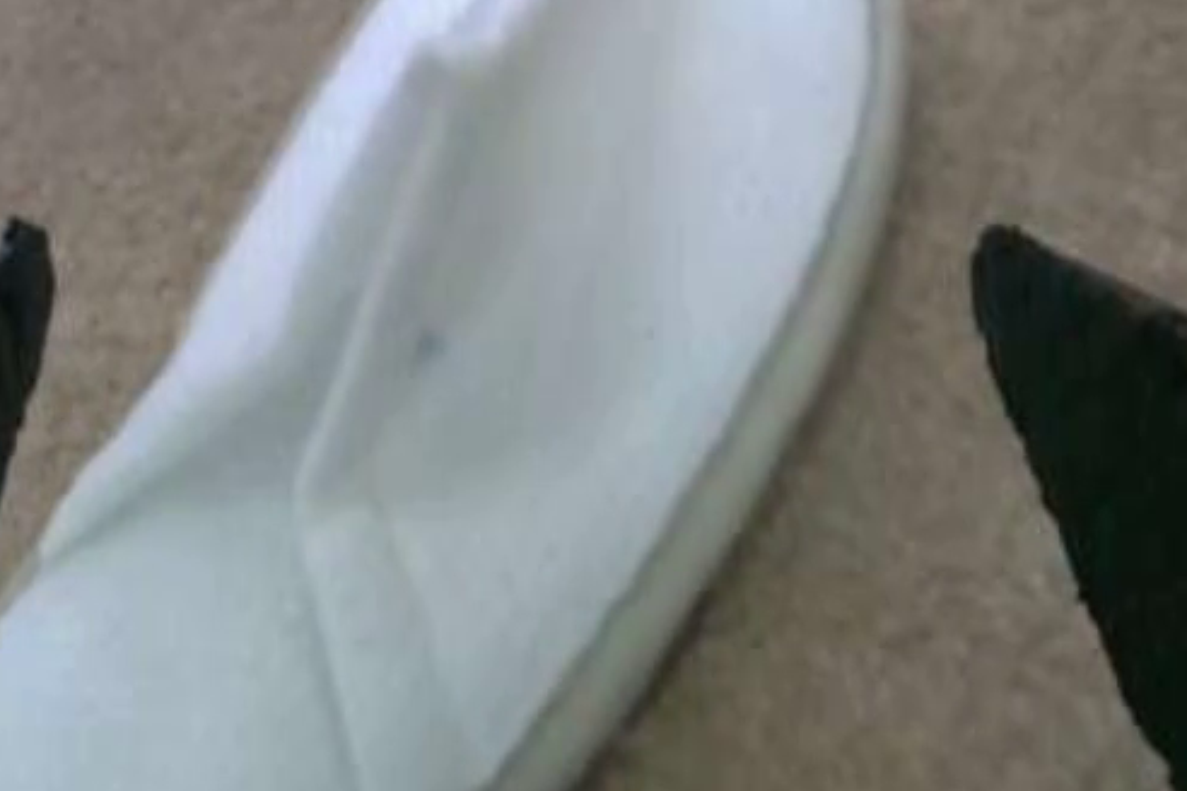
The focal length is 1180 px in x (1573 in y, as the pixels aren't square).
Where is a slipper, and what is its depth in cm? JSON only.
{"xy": [616, 213], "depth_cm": 17.2}
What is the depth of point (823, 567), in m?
0.16
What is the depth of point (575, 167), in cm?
17.7
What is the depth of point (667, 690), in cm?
15.9
